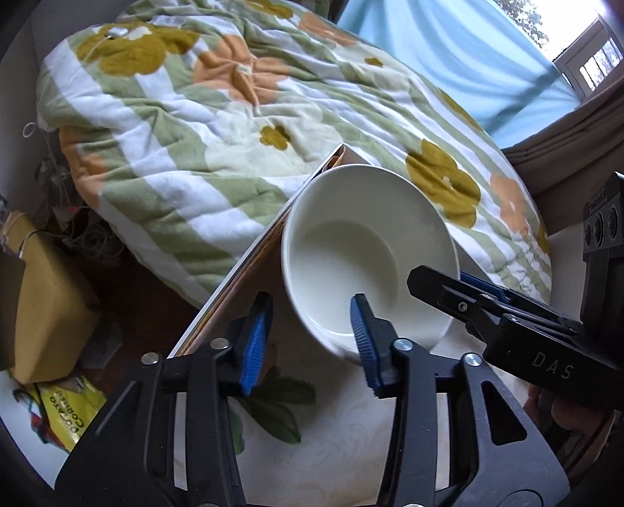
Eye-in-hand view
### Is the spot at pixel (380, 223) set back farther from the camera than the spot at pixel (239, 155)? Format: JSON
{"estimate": false}

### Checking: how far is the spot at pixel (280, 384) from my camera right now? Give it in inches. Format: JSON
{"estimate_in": 4.8}

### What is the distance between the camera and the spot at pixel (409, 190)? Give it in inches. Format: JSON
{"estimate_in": 5.4}

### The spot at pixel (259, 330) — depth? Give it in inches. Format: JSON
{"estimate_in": 3.5}

